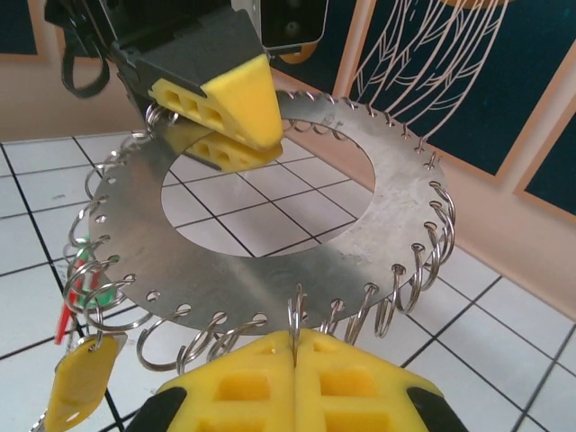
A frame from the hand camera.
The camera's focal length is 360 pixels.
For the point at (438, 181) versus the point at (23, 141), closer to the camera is the point at (438, 181).
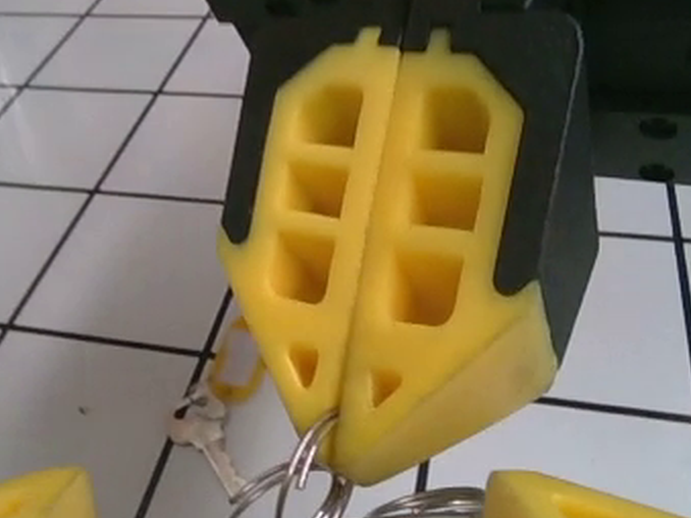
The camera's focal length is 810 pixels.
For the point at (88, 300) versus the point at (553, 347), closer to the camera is the point at (553, 347).
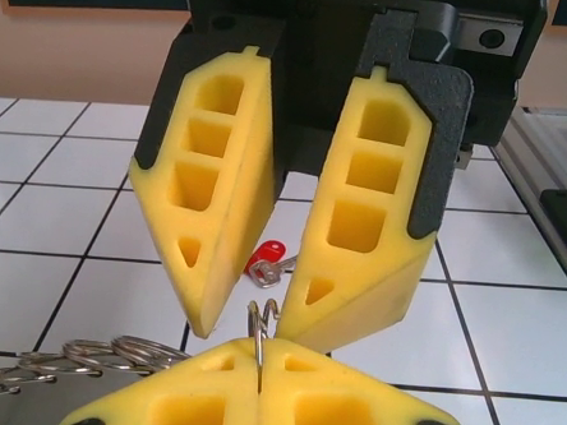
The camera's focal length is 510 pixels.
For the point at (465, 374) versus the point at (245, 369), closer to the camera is the point at (245, 369).
